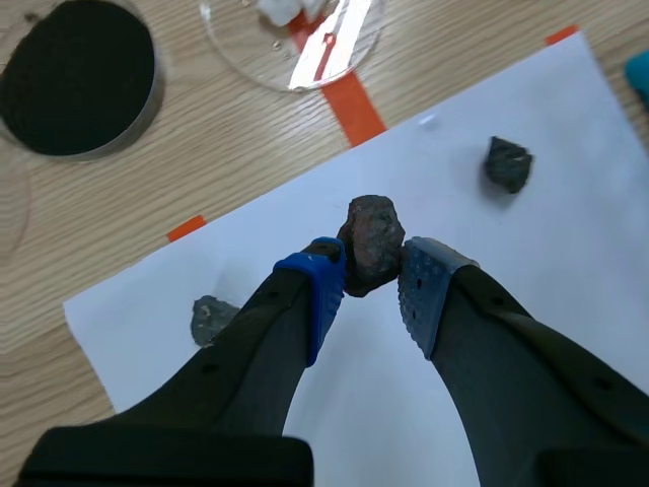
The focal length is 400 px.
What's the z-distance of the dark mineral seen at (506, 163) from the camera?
I'd say 185 mm.
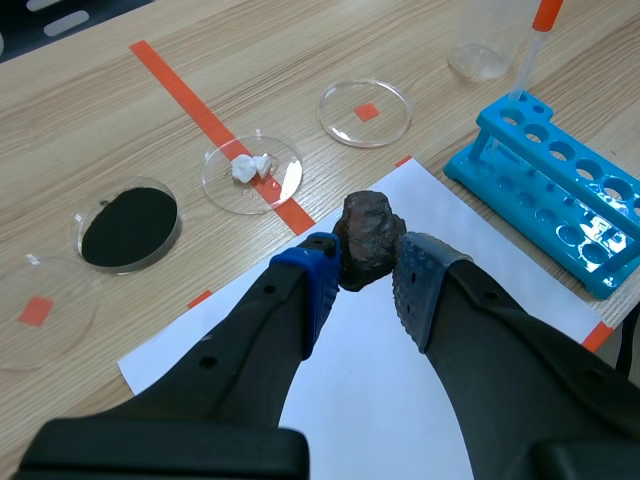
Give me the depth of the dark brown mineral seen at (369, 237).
Depth: 134 mm.
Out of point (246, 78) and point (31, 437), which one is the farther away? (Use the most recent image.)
Farther: point (246, 78)
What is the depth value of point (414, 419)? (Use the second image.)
Somewhere near 259 mm.
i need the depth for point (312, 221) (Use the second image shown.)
Looks like 333 mm.
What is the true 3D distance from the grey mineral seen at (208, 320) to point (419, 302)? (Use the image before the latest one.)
They're about 95 mm apart.
